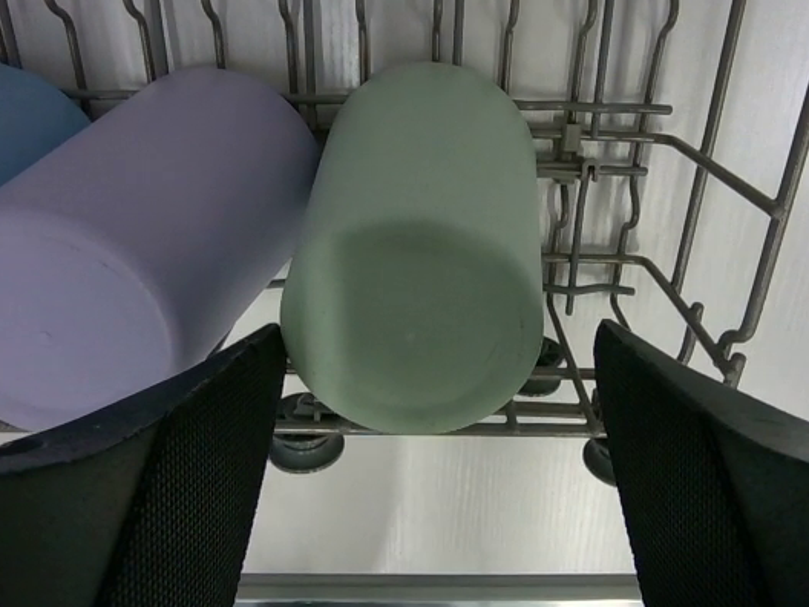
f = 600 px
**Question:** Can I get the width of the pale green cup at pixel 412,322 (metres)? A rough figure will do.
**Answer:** It's about 0.06m across.

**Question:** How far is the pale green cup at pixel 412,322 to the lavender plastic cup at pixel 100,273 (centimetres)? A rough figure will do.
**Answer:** Best guess: 7cm.

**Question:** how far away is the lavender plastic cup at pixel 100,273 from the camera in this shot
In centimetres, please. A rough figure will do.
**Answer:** It's about 13cm away.

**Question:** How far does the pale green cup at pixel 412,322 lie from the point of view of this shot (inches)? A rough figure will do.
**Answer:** Looks like 5in.

